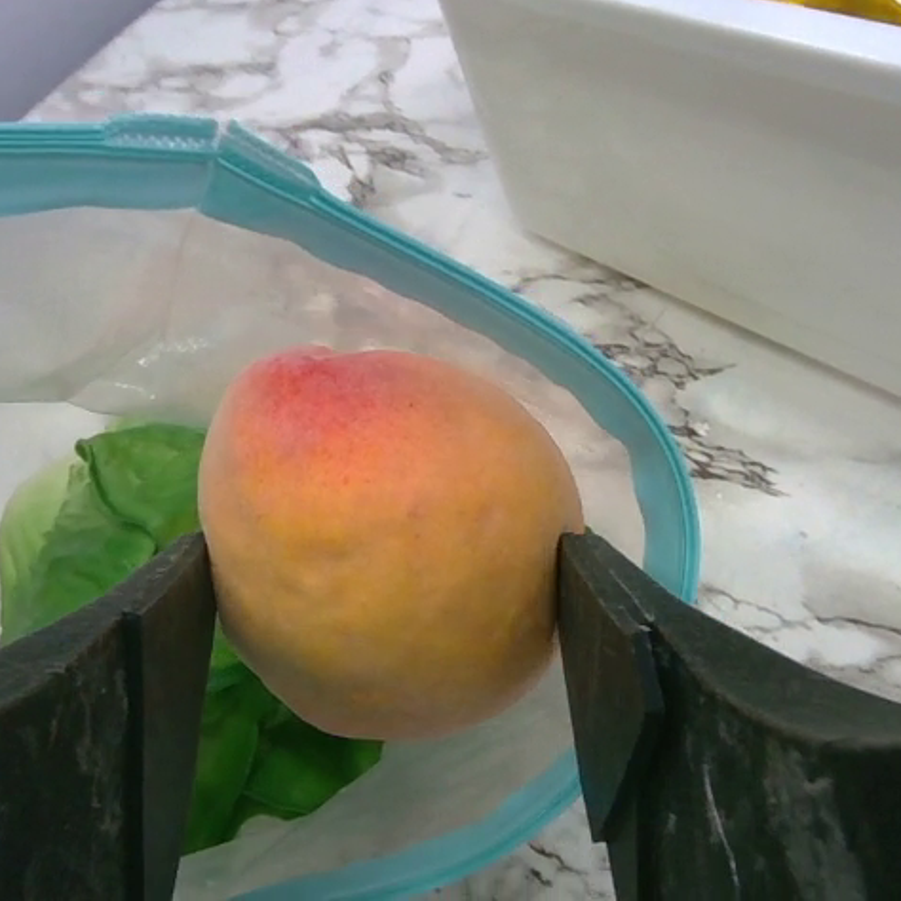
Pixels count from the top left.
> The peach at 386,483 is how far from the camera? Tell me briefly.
0.125 m from the camera.
